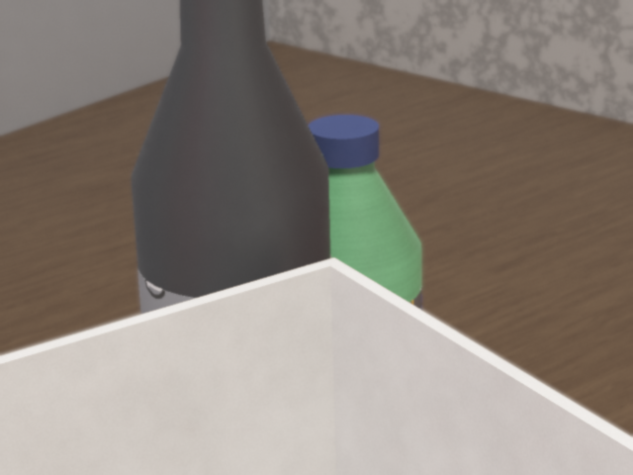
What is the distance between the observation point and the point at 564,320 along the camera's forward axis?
2842mm

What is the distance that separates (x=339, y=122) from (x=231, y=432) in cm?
16.3

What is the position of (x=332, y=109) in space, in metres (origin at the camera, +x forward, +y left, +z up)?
(3.901, -0.039, 0.308)

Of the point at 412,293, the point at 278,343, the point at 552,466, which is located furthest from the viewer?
the point at 412,293

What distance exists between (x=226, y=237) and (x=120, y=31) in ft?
11.411

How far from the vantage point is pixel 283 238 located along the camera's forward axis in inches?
23.62

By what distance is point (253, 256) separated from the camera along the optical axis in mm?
598

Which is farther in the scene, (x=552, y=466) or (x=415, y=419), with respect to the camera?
(x=415, y=419)

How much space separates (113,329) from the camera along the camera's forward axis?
1.769ft

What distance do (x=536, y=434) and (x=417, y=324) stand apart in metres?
0.063

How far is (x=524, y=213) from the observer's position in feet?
10.777

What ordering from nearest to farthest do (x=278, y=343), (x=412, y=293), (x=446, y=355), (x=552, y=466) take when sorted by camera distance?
1. (x=552, y=466)
2. (x=446, y=355)
3. (x=278, y=343)
4. (x=412, y=293)

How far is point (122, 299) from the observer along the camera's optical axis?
296.7 cm

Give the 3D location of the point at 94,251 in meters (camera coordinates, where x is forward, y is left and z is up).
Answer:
(3.166, 0.433, -0.028)

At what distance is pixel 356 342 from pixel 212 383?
53 millimetres

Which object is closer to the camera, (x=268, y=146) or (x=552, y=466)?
(x=552, y=466)

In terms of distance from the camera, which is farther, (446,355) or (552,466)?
(446,355)

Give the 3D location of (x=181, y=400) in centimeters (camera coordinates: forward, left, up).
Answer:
(56.4, 4.7, -5.6)

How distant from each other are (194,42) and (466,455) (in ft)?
0.589

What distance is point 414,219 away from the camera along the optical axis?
327.2 cm

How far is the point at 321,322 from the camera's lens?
587mm

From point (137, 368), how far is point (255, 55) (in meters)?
0.125

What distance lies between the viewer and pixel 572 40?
379.1 cm
